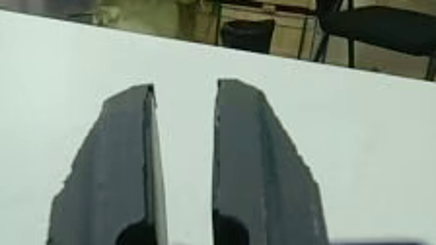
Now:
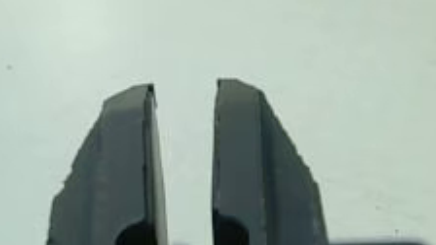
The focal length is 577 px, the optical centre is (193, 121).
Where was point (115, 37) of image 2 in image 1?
[74, 120]
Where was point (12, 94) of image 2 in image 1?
out of view
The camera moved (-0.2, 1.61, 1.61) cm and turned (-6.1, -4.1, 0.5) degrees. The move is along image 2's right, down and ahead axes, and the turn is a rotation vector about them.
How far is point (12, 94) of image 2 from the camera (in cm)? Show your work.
Match in image 1: out of view, so can't triangulate
Depth by eye ≈ 38.1 cm
